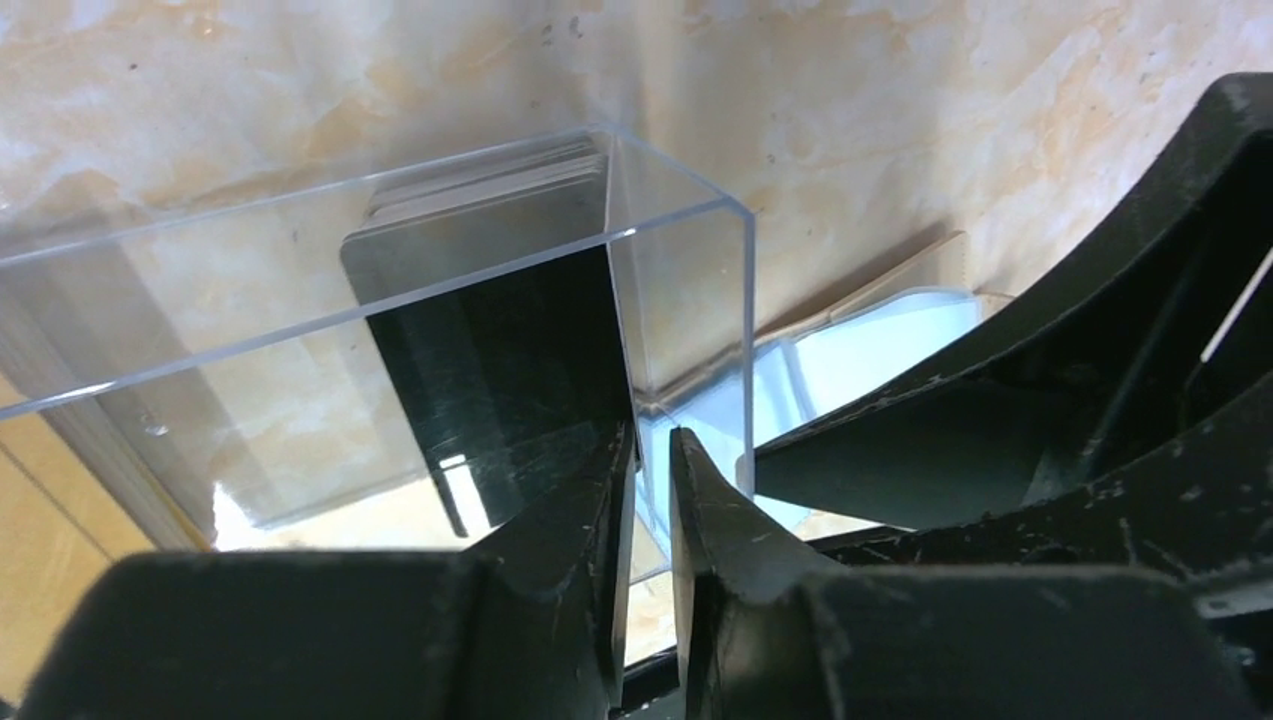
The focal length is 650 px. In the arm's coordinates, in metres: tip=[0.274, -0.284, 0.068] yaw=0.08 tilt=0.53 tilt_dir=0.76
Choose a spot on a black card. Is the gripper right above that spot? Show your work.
Black card: pixel (494, 330)
Going straight down, the gripper lands at: (618, 403)
Offset right in the image ≈ -0.028 m
Offset up in the image ≈ 0.026 m
Image right, in the arm's axes = (cos(yaw), sin(yaw)) = (cos(0.08), sin(0.08)) = (0.997, 0.080)
Image up, in the arm's axes = (-sin(yaw), cos(yaw)) = (-0.080, 0.997)
Move = offset right · image right + offset up · image up = -0.028 · (0.997, 0.080) + 0.026 · (-0.080, 0.997) = (-0.030, 0.024) m
Target = tip + move = (0.274, -0.284) + (-0.030, 0.024) = (0.244, -0.260) m
Distance to move = √((-0.030)² + 0.024²) = 0.038 m
Lined up (within 0.02 m)? 0.038 ≥ 0.02, so no
